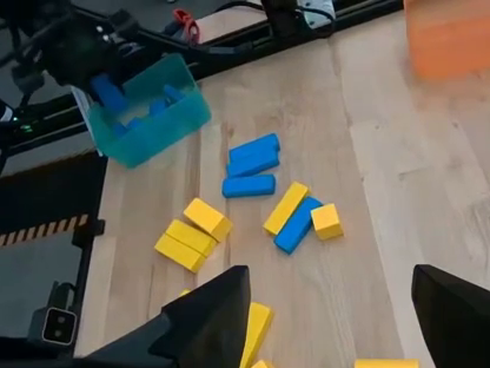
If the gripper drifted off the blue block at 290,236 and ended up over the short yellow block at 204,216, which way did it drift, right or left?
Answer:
left
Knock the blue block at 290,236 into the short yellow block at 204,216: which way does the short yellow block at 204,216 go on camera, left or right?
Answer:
left
